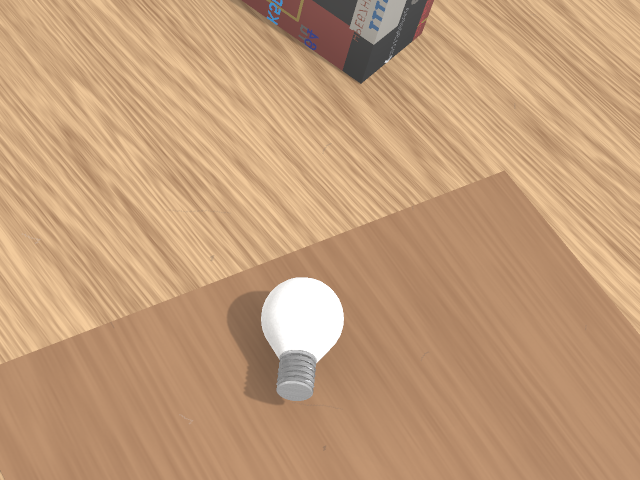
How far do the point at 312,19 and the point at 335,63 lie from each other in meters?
0.024

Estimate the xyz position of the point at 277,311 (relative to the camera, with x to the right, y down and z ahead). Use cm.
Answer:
(-1.6, 2.6, 40.3)

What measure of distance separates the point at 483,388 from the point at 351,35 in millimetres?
178

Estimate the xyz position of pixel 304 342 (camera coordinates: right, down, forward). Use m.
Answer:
(-0.006, 0.038, 0.399)

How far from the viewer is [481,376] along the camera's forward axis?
1.427ft

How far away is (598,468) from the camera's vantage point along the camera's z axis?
421 mm

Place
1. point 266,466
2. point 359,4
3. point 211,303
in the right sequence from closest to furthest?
point 266,466 → point 211,303 → point 359,4

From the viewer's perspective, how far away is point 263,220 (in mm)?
460

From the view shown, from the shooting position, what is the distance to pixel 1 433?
0.380 meters

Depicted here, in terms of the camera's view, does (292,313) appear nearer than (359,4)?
Yes

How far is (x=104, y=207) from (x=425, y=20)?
0.641 feet

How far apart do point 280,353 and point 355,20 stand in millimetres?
175

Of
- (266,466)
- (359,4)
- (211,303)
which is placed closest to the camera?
(266,466)

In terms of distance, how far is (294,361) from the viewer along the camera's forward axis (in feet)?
1.301

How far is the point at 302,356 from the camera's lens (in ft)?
1.304

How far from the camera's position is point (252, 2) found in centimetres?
53.4

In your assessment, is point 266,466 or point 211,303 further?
point 211,303

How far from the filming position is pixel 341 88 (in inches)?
20.35

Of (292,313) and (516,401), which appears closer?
(292,313)

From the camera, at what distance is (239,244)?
0.450 metres

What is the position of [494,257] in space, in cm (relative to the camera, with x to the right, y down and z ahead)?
(7.6, 0.8, 47.3)

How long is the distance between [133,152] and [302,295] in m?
0.115

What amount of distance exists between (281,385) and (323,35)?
0.195m
